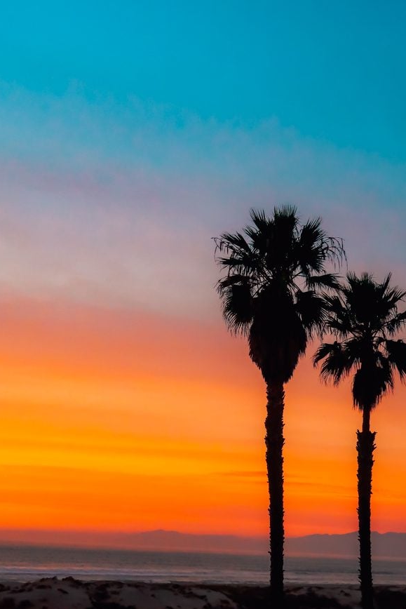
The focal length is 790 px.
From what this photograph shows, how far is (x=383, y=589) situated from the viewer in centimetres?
4933

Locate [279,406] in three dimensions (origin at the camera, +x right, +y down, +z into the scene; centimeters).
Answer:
(302, 403, 3108)

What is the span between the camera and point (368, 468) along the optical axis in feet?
110

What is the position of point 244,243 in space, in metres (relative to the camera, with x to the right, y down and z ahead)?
(1.76, -2.58, 33.43)

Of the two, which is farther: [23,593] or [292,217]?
[23,593]

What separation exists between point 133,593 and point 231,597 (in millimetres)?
6130

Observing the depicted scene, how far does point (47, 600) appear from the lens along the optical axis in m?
41.2

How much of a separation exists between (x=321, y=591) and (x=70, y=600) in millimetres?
16223

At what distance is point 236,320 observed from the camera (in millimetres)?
32646

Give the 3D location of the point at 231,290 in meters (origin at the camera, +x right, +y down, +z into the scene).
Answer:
(1.18, -0.58, 33.15)

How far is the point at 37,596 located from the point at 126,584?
6.23 m

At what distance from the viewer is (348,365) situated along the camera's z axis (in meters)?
35.4

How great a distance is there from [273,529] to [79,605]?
16.4 metres

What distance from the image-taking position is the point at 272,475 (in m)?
30.4

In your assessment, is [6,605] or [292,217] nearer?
[292,217]

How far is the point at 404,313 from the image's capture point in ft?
116

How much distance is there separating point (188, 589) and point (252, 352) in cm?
2140

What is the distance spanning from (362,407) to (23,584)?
24.3 metres

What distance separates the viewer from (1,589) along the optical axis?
44.3 metres

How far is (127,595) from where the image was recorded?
1723 inches
